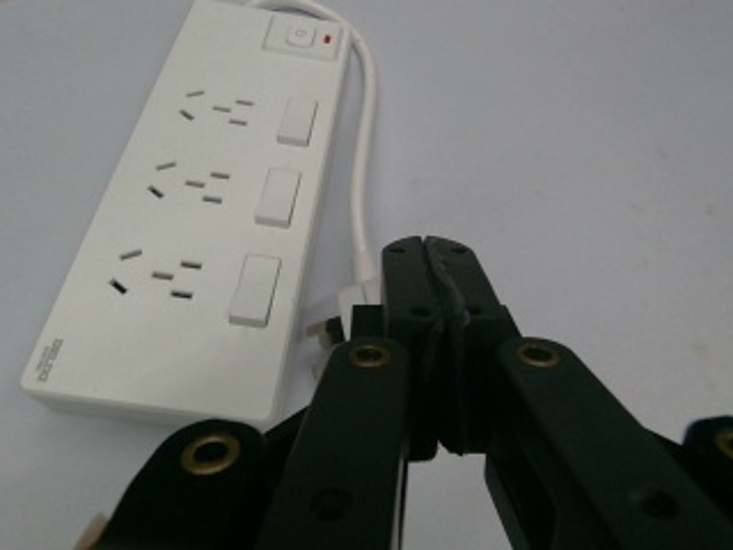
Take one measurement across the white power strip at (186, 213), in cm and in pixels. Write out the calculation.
True size ≈ 8.5 cm
Opposite edges: (105, 198), (312, 237)
Apparent size = √((312 − 105)² + (237 − 198)²) = 211 px
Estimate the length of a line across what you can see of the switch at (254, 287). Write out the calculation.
True size ≈ 2.7 cm
Opposite edges: (246, 324), (262, 257)
Apparent size = √((262 − 246)² + (324 − 257)²) = 69 px
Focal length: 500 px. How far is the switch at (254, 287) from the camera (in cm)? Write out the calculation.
Depth = focal length × true size ÷ apparent size = 500 × 2.7 ÷ 69 = 19.6 cm
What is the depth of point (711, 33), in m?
0.353
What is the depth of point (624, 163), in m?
0.280
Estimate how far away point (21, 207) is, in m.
0.220
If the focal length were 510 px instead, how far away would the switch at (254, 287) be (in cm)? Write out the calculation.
Depth = focal length × true size ÷ apparent size = 510 × 2.7 ÷ 69 = 20.0 cm
